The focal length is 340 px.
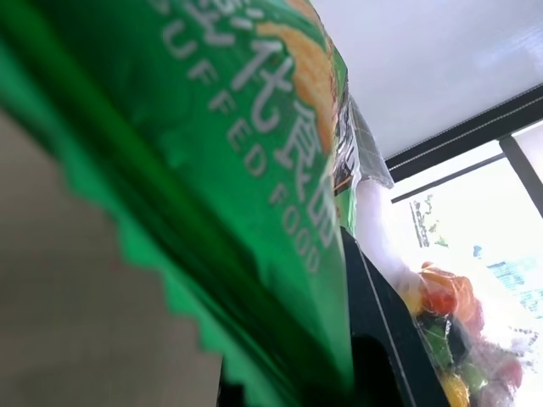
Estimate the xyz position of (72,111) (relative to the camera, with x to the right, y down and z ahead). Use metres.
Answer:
(-0.038, -0.018, 0.065)

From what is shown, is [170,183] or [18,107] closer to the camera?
[170,183]

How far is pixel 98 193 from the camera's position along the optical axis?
0.237 feet

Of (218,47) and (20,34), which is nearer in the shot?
(218,47)

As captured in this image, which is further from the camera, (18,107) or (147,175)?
(18,107)

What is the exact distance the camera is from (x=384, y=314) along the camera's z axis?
2.45 inches

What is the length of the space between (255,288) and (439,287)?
36.0cm

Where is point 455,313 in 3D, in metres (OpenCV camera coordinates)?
(0.189, 0.110, 0.331)

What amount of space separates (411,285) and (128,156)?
37.3 cm

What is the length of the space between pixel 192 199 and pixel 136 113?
0.017m

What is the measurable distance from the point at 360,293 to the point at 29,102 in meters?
0.092

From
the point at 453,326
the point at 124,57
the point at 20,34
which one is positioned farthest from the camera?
the point at 453,326

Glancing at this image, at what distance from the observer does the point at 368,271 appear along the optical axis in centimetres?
6.8

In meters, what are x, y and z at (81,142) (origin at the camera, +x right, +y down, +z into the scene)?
(-0.037, -0.013, 0.067)

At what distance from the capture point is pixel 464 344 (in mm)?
322

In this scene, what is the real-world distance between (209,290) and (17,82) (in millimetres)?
76

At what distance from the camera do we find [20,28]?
0.242 feet

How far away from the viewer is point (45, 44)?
0.068 m

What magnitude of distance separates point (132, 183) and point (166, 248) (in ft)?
0.045

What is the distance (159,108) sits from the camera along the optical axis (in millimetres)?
53

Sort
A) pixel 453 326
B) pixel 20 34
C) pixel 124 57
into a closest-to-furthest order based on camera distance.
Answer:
pixel 124 57 → pixel 20 34 → pixel 453 326

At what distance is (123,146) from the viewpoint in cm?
6.1

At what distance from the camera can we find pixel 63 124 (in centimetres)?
7.0
